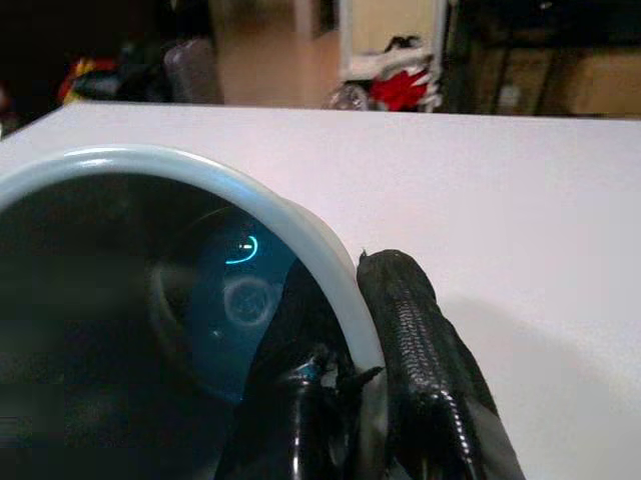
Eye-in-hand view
(1) In this picture, how far from the camera is the surface at column 264, row 263, in cm? No need to be exact. Digits only.
Solution: 12
(2) Which of these is closer to the viewer: the surface at column 14, row 186 or the surface at column 495, row 317?
Solution: surface at column 14, row 186
(3) From where this photo was taken, how far away is the surface at column 584, row 359, in cm? No need to be exact. Digits only.
Solution: 22
(4) The surface at column 211, row 180 — depth, in cm? No need to be exact. Digits only.
Solution: 6
(5) Need depth of the surface at column 201, row 364 from the camera. Report lengths in cm. No need to be exact. Digits only.
Solution: 13
